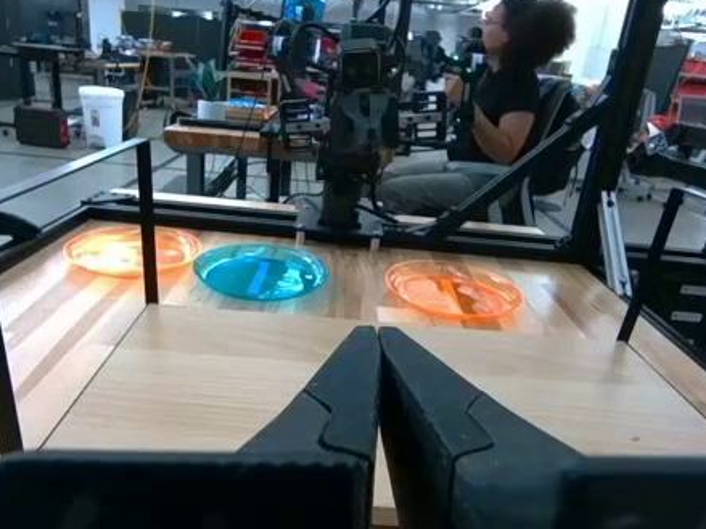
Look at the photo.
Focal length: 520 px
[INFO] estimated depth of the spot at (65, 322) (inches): 19
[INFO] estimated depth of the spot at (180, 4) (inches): 167
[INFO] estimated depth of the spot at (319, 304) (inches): 23
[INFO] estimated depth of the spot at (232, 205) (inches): 34
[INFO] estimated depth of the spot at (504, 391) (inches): 15
